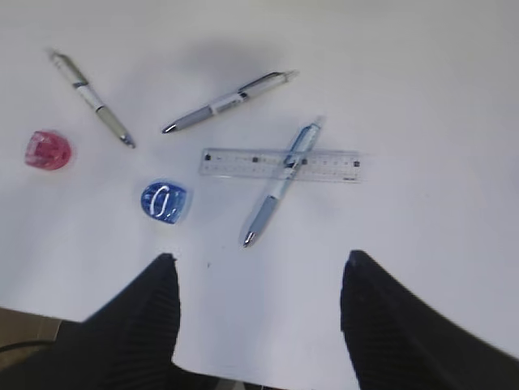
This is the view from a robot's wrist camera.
Looking at the image, are the gripper's fingertips to the left or to the right of the ruler at 281,166?
A) right B) left
-> B) left
Seen in this image, does the gripper lie left or right of the blue pen at 280,183?
A) right B) left
-> B) left
fingertips past the ruler at 281,166 after moving the gripper 150 mm forward?
A) No B) Yes
-> A) No
